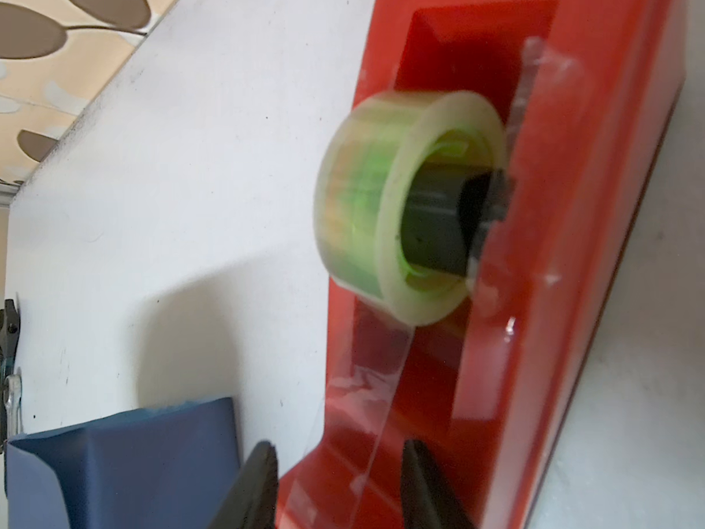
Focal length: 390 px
In terms of distance to the camera, between the spot at column 19, row 364 and the spot at column 70, row 210 the larger belongs to the spot at column 19, row 364.
Along the camera's viewing axis, the spot at column 668, row 334 is 4 inches out.
The distance between the lens and the spot at column 552, row 482 is 5 inches.
The spot at column 22, row 320 is at a depth of 21 inches.
In this image, the depth of the spot at column 546, row 136 is roughly 3 inches.
From the spot at column 552, row 482 to the spot at column 22, row 320 it is 27 inches.
The spot at column 19, row 364 and the spot at column 70, row 210 sit about 10 inches from each other.
The spot at column 668, row 334 and the spot at column 240, row 366 are 8 inches apart.
